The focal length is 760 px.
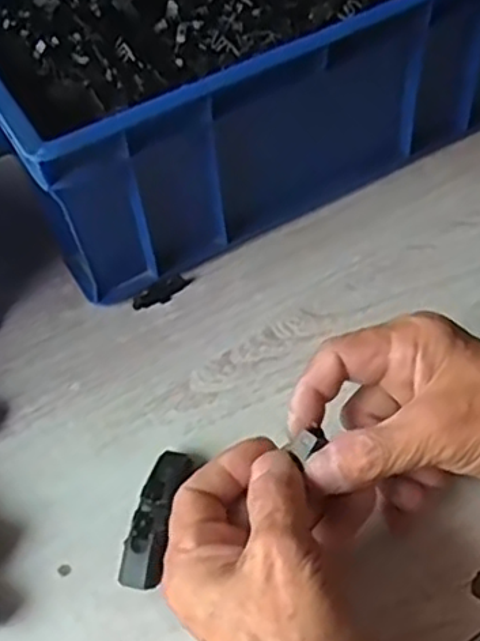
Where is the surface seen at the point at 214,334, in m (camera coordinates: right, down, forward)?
(-0.016, 0.009, 0.461)

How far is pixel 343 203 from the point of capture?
0.513m

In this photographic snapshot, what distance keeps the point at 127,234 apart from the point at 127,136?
0.074m

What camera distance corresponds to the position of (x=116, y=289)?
479 millimetres

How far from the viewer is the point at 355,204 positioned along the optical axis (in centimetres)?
51.4

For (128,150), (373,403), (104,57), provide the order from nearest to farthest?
(373,403)
(128,150)
(104,57)

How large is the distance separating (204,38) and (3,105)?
0.421ft

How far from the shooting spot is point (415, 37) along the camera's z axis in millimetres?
458

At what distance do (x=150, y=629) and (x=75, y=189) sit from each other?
0.223m

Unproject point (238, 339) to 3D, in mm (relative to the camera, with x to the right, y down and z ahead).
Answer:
(-1, 12, 456)

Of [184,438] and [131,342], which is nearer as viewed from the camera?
[184,438]

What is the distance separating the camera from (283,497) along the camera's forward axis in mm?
310

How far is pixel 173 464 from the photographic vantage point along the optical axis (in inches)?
15.49

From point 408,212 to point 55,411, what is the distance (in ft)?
0.854

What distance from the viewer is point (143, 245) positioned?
1.535 ft

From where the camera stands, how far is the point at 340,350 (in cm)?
34.8

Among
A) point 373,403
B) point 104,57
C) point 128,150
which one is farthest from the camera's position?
point 104,57

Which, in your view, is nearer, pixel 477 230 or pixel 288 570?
pixel 288 570

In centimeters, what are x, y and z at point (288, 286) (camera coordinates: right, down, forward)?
(3.0, -2.1, 47.6)

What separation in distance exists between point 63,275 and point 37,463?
5.40 inches

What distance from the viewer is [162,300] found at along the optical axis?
0.479 meters

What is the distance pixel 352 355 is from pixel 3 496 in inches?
7.92

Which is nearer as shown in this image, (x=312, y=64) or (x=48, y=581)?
(x=48, y=581)
